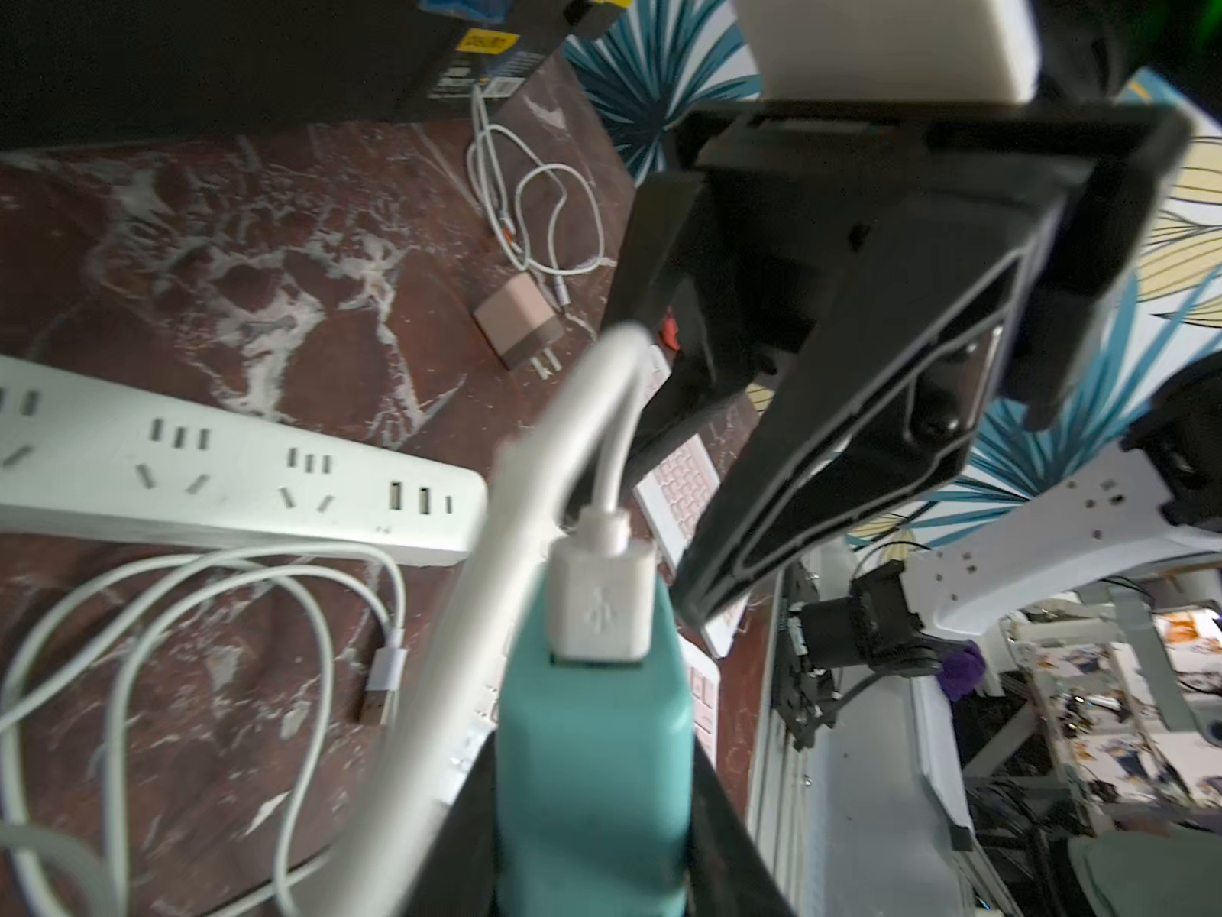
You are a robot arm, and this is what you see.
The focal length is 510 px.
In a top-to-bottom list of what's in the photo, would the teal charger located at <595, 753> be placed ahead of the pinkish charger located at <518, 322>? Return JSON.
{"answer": "no"}

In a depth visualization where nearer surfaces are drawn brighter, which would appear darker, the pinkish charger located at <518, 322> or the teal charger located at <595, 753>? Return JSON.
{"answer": "the pinkish charger"}

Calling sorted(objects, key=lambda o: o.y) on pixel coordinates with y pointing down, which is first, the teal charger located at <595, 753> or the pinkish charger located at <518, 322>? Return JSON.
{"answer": "the pinkish charger"}

